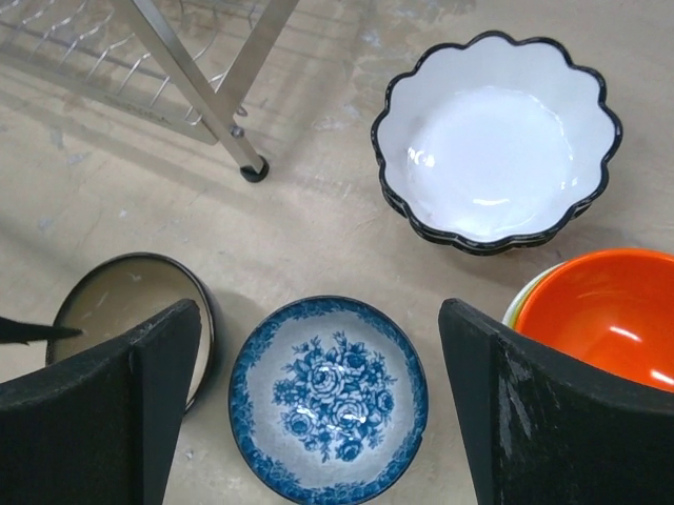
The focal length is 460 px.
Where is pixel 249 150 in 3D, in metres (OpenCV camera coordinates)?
(-0.066, -0.076, 0.342)

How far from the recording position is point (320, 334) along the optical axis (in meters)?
0.308

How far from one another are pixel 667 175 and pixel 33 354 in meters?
0.506

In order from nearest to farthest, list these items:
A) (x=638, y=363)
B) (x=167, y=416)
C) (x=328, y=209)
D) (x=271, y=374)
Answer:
1. (x=167, y=416)
2. (x=638, y=363)
3. (x=271, y=374)
4. (x=328, y=209)

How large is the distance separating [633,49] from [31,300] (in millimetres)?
530

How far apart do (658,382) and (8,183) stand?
0.548 metres

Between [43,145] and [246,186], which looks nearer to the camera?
[246,186]

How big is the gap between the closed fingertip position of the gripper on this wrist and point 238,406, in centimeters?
15.8

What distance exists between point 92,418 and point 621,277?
0.246 metres

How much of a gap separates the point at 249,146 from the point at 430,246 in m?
0.152

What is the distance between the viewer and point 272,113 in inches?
15.57

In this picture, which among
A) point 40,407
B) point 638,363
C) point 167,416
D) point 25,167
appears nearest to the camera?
point 40,407

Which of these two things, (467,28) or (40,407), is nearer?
(40,407)

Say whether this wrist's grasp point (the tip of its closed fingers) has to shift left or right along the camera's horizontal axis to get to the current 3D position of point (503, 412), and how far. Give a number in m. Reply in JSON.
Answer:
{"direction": "right", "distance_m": 0.042}

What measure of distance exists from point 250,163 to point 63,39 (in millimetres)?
300

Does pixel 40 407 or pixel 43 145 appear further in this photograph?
pixel 43 145

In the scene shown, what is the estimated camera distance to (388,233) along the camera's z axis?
0.343m

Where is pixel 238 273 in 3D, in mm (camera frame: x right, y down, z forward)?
(-78, 16, 360)

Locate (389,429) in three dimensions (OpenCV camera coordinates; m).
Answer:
(0.033, 0.111, 0.285)

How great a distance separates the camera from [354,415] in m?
0.301

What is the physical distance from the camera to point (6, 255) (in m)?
0.414

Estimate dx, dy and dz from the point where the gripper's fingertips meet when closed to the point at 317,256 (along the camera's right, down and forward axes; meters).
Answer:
(-0.009, -0.015, 0.200)

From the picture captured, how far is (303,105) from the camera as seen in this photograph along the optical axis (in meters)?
0.391

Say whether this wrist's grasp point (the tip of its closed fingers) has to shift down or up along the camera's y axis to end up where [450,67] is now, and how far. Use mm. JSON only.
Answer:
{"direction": "up", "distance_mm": 140}

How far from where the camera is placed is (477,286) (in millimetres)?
319

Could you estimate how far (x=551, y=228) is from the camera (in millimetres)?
254

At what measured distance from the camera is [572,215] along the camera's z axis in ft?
0.843
